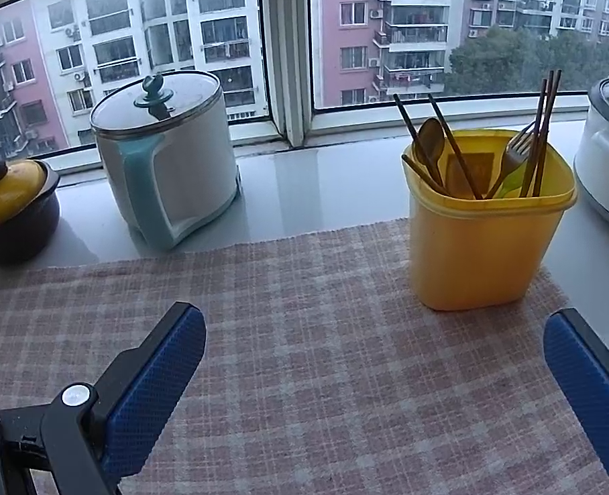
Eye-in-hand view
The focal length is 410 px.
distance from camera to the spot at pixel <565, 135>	23.9 inches.
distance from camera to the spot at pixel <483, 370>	13.0 inches.
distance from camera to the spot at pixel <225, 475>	11.3 inches.
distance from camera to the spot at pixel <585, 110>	26.4 inches.
